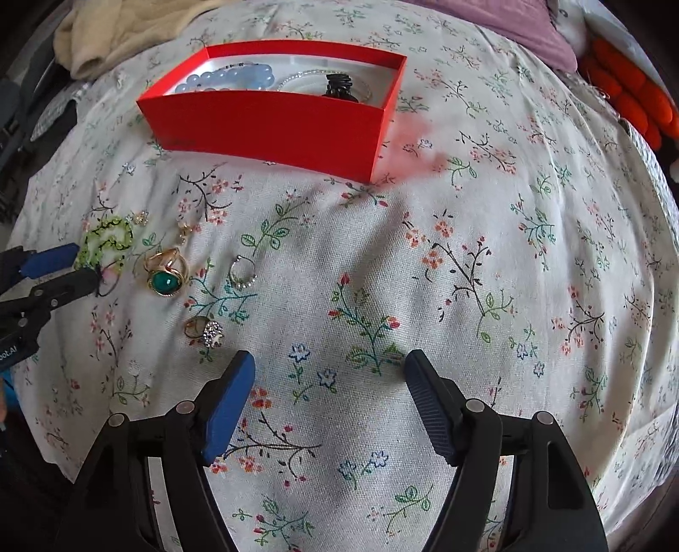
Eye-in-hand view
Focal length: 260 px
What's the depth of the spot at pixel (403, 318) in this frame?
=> 12.6 centimeters.
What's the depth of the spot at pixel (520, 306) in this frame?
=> 12.6 centimeters.
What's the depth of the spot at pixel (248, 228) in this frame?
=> 14.3 centimeters.
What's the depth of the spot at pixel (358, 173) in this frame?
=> 14.7 centimeters.
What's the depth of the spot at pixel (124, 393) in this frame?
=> 10.6 centimeters.
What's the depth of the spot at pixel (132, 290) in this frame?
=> 13.0 centimeters.
